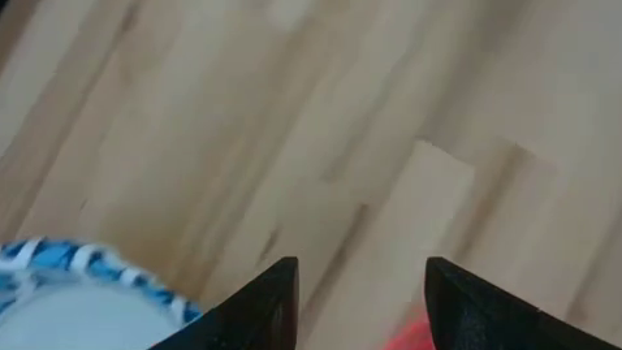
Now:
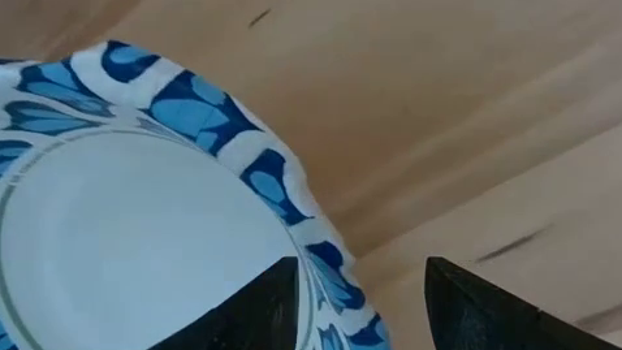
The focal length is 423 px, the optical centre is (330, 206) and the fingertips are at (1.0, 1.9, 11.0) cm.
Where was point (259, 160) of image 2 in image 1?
[93, 256]
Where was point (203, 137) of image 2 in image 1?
[62, 262]
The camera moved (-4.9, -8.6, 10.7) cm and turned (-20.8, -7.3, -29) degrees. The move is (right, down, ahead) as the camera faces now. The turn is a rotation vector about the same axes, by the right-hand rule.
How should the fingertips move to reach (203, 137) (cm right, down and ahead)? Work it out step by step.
In image 1: (62, 262)
Lens distortion: small
Corrected for the turn = (62, 262) rotated by (20.8, 7.3, 29) degrees = (159, -12)
Parallax in y = -12 − 137 = -149 px
Pixels from centre = -12 − 206 = -218 px
Depth = (focal length × move down − pixels from centre × move ahead) / parallax = (423 × (-8.6) − (-218) × 10.7) / (-149) = (-3637.8 − (-2332.6)) / (-149) = -1305.2 / (-149) = 8.8 cm
Right of the camera = (x − centre x) × depth / focal length = (203 − 330) × 8.8 / 423 = -2.6 cm
Down from the camera = (y − centre y) × depth / focal length = (137 − 206) × 8.8 / 423 = -1.4 cm
Offset = (right, down, depth) − fingertips = (-2.6, -1.4, 8.8) − (1.0, 1.9, 11.0) = (-3.6, -3.3, -2.2) cm
If I closed now, would that point be between the fingertips? no
